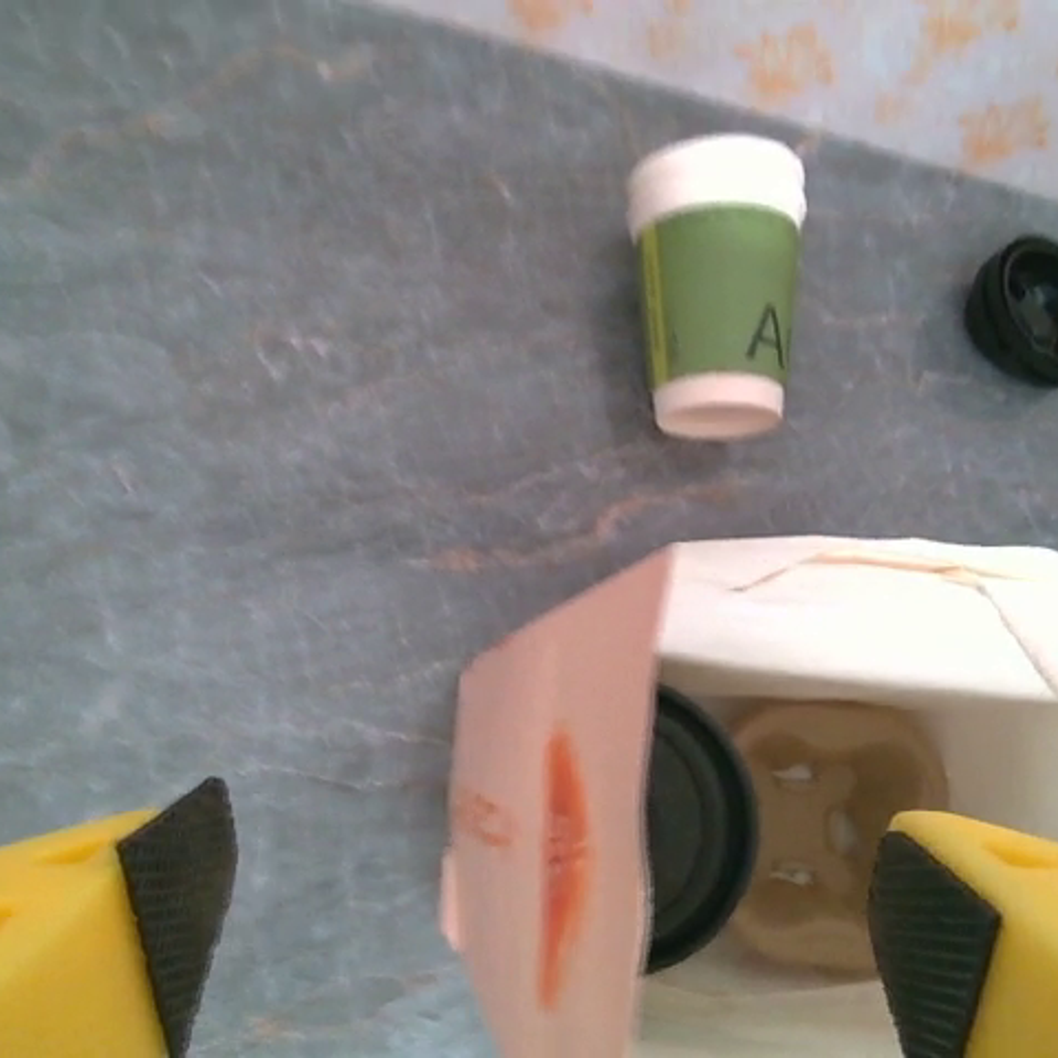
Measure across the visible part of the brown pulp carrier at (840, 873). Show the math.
Actual span ≈ 11.8 cm
Endpoints: (840, 704), (840, 975)
Span in the image = 975 − 704 = 271 px
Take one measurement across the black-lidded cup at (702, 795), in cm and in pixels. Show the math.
Actual span ≈ 6.8 cm
Endpoints: (702, 710), (702, 946)
Span in the image = 946 − 710 = 236 px
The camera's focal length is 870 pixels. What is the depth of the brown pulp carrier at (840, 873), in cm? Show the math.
Distance from the camera = focal length × actual span / span in the image = 870 × 11.8 / 271 = 37.9 cm
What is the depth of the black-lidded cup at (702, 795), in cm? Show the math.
Distance from the camera = focal length × actual span / span in the image = 870 × 6.8 / 236 = 25.1 cm
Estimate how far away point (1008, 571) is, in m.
0.163
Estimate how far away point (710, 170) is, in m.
0.405
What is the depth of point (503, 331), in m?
0.449
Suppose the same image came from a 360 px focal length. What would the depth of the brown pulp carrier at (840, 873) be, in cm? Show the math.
Distance from the camera = focal length × actual span / span in the image = 360 × 11.8 / 271 = 15.7 cm
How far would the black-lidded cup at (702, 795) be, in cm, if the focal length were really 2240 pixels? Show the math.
Distance from the camera = focal length × actual span / span in the image = 2240 × 6.8 / 236 = 64.5 cm
